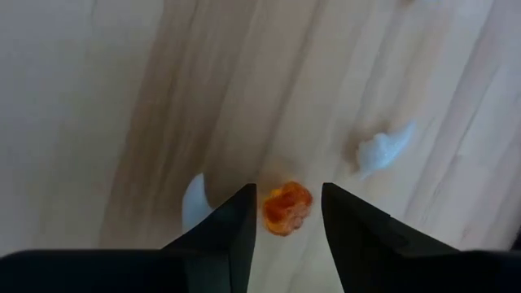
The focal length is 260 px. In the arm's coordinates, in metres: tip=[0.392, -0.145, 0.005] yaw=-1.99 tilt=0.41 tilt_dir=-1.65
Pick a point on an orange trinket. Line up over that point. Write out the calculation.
Orange trinket: at (286, 207)
Spot straight below the gripper: (289, 192)
Offset right in the picture: about -0.002 m
Offset up in the picture: about -0.005 m
Picture right, in the arm's axes = (cos(yaw), sin(yaw)) = (cos(-1.99), sin(-1.99)) = (-0.407, -0.913)
Picture up, in the arm's axes = (-sin(yaw), cos(yaw)) = (0.913, -0.407)
Move = offset right * picture right + offset up * picture up = -0.002 * (-0.407, -0.913) + (-0.005) * (0.913, -0.407) = (-0.004, 0.004) m
New position = tip + move = (0.392, -0.145) + (-0.004, 0.004) = (0.388, -0.141) m
Distance to move = sqrt((-0.004)^2 + 0.004^2) = 0.006 m
Already lined up (within 0.02 m)? 0.006 < 0.02, so yes
